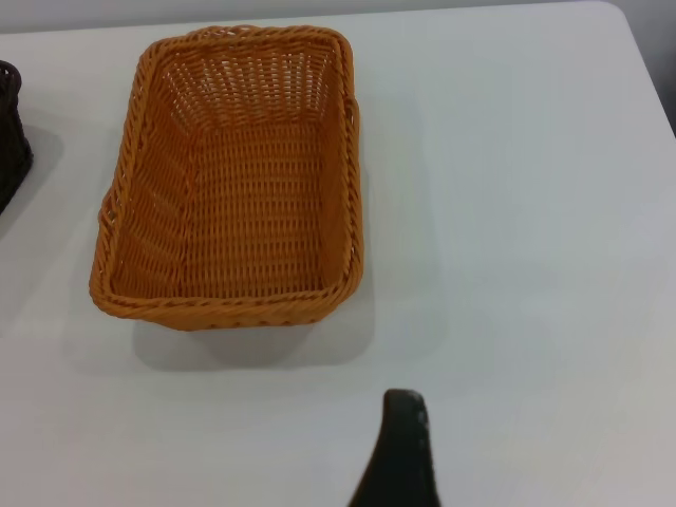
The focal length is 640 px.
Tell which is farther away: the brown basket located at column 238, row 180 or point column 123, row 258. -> the brown basket located at column 238, row 180
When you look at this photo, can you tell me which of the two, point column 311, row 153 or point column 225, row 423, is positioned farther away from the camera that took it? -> point column 311, row 153
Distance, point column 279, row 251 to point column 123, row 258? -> 133 millimetres
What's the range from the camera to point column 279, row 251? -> 559 millimetres
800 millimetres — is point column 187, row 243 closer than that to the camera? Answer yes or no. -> yes
